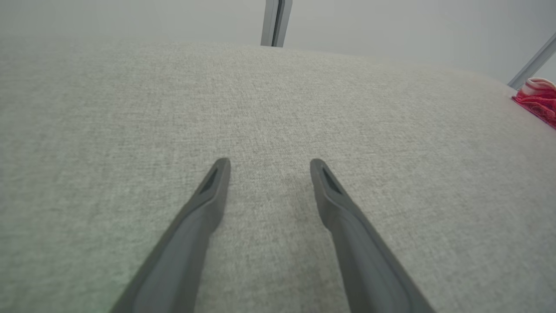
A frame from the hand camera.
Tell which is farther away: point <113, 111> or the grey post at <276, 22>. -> The grey post at <276, 22>
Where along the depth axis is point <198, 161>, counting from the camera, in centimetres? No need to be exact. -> 11 centimetres
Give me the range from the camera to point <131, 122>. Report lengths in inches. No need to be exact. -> 5 inches
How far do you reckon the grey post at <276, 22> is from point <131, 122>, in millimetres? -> 528 millimetres
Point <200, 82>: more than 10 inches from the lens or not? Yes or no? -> No
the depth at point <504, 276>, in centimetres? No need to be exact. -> 10 centimetres
